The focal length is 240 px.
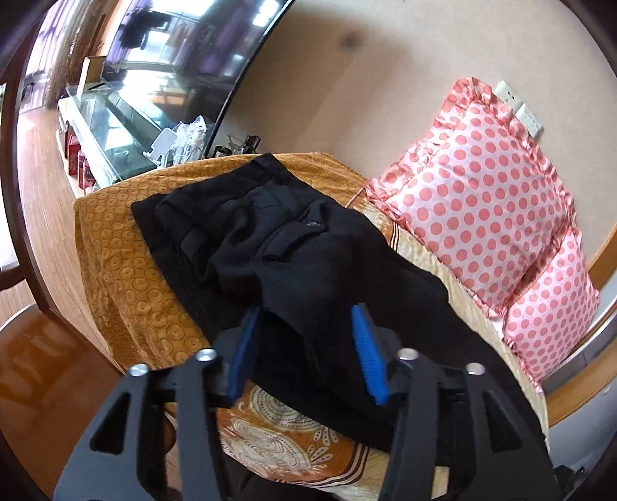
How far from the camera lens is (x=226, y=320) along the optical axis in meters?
0.126

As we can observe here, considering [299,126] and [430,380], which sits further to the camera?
[299,126]

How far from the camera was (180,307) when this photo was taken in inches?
5.04

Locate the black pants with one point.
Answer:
(293, 266)

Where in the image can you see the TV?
(185, 50)

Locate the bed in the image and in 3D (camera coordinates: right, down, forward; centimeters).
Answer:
(127, 262), at (-11.9, 0.7, 12.3)

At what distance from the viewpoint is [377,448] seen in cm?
11.7

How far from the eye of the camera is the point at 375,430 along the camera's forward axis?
12.1cm

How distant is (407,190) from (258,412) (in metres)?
0.507

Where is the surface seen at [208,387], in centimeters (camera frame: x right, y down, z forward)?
(-3.1, 4.3, 6.0)

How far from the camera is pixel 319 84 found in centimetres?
56.6

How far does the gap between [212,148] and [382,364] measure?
0.778 meters

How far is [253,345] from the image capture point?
0.092m

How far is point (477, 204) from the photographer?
1.383ft

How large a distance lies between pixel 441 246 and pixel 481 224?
4.45 inches

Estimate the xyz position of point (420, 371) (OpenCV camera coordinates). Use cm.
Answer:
(3.7, 3.9, 6.3)

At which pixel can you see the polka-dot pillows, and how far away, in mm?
[474, 193], 419 mm

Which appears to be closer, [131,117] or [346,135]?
[346,135]

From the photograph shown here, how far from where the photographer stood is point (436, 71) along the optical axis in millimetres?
420

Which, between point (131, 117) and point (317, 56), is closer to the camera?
point (317, 56)

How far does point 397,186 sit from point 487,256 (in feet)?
0.914
